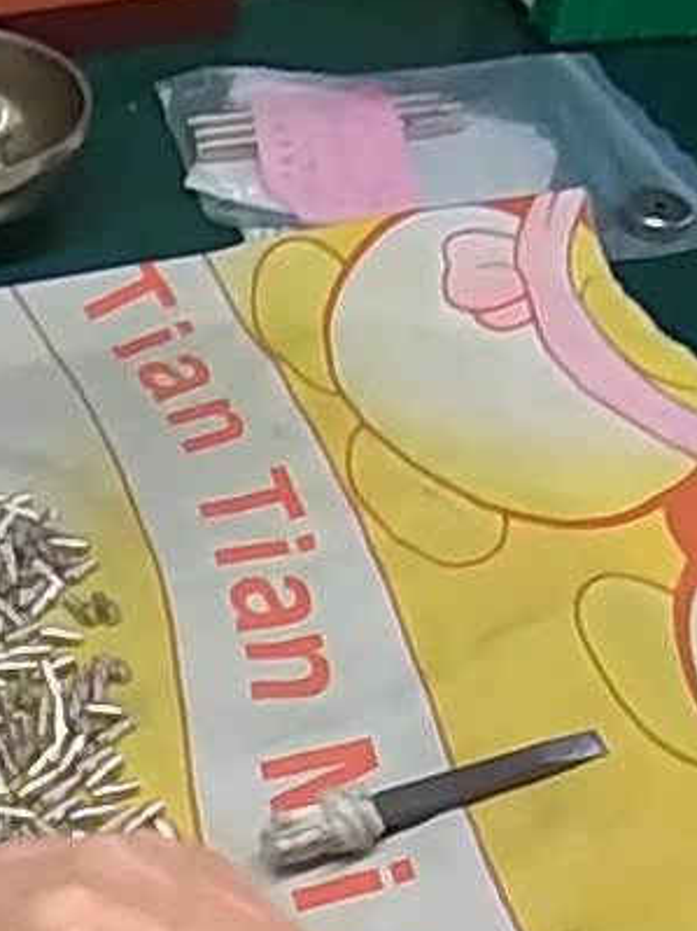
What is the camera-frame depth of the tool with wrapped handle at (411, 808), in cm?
36.0
